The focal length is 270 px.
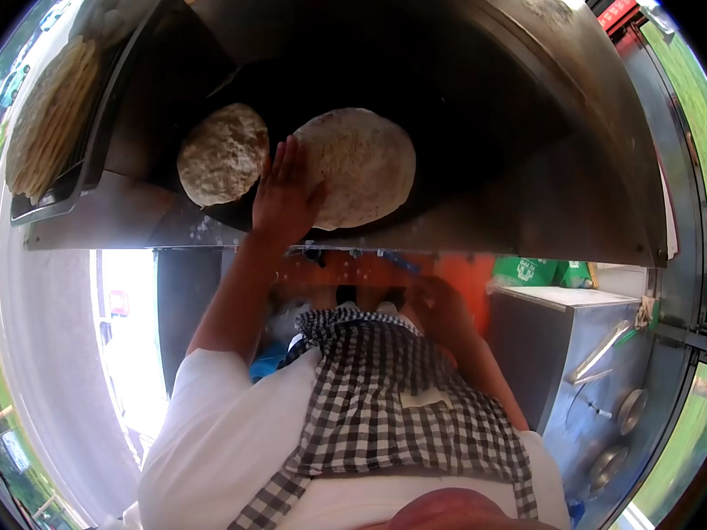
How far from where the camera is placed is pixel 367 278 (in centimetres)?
119.9

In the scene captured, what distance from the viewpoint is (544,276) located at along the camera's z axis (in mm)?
1375

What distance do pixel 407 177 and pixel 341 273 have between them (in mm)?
823

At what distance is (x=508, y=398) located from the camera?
339 millimetres

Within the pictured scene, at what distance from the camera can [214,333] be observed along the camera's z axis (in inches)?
12.76

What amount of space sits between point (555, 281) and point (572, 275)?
146 millimetres

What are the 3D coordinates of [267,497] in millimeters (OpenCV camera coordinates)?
(-55, 148, 120)

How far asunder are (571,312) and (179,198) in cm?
107.7

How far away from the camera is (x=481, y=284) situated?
1.433 m

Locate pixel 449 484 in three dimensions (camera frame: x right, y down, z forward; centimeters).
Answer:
(7.0, 15.4, 13.7)

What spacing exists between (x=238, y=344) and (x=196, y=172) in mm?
342

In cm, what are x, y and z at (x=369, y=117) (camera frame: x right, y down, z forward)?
(2.9, -25.8, 42.5)

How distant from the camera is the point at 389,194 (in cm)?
42.9

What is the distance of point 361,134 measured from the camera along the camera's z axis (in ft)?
1.397

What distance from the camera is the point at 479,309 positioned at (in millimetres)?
1492

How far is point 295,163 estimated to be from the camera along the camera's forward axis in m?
0.393

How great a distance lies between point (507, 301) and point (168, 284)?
128.3 cm
